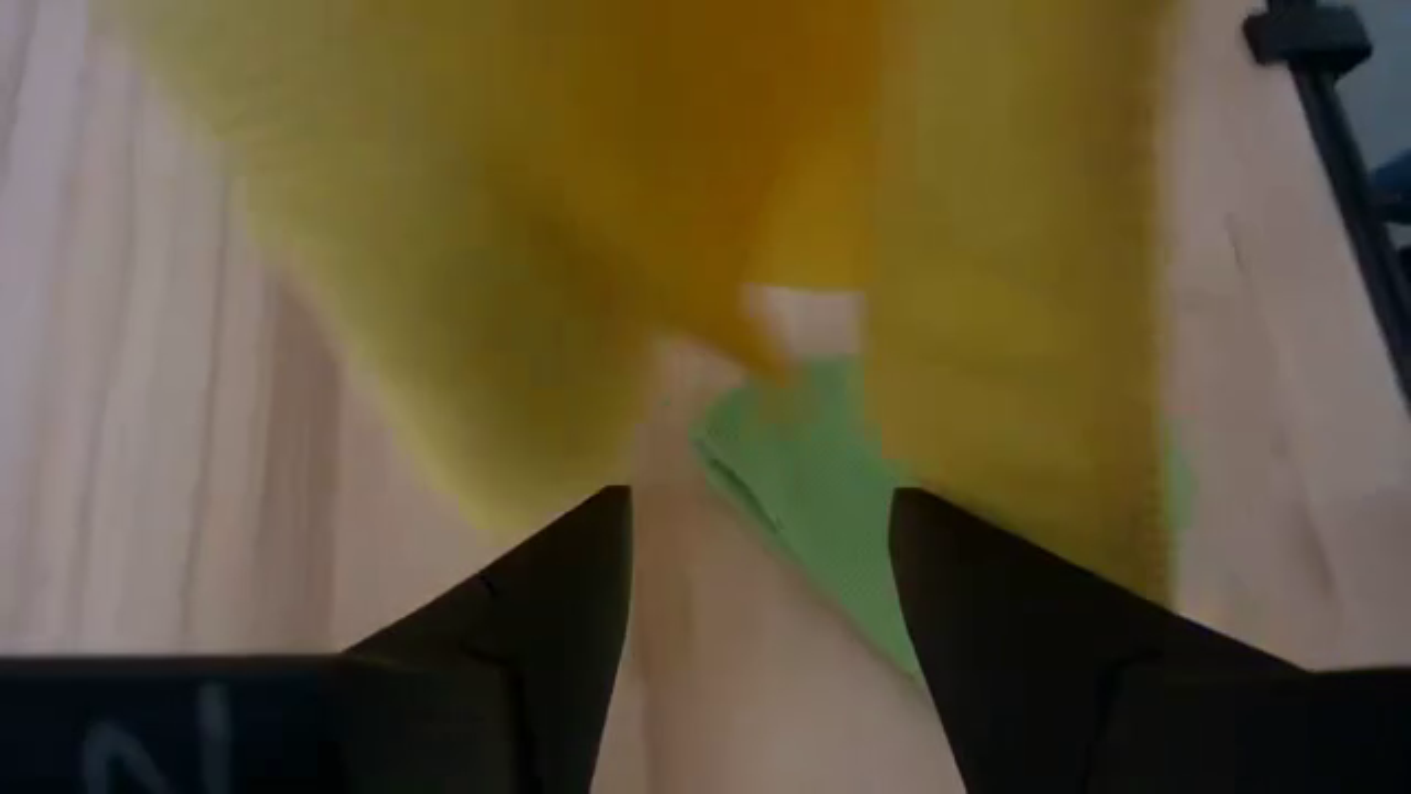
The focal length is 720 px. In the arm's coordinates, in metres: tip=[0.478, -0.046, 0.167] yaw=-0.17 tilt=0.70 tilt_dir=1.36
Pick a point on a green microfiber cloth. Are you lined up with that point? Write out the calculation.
Green microfiber cloth: pixel (790, 459)
Where the gripper would land, going straight down: (724, 611)
Error right in the image ≈ 0.023 m
Error up in the image ≈ 0.053 m
Image right, in the arm's axes = (cos(yaw), sin(yaw)) = (cos(-0.17), sin(-0.17)) = (0.986, -0.169)
Image up, in the arm's axes = (-sin(yaw), cos(yaw)) = (0.169, 0.986)
Move = error right × image right + error up × image up = 0.023 × (0.986, -0.169) + 0.053 × (0.169, 0.986) = (0.032, 0.048) m
Target = tip + move = (0.478, -0.046) + (0.032, 0.048) = (0.510, 0.002) m
Length of the move = √(0.032² + 0.048²) = 0.058 m
Lined up (within 0.02 m)? 0.058 ≥ 0.02, so no
